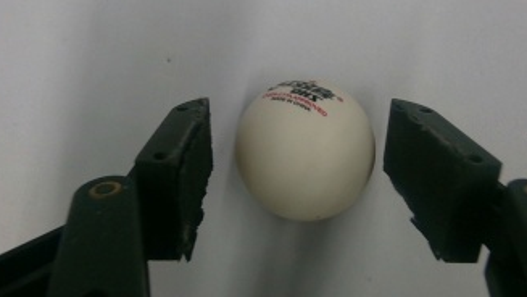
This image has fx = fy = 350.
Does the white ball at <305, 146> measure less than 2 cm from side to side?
No
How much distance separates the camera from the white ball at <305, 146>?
The white ball at <305, 146> sits about 8.7 cm away.
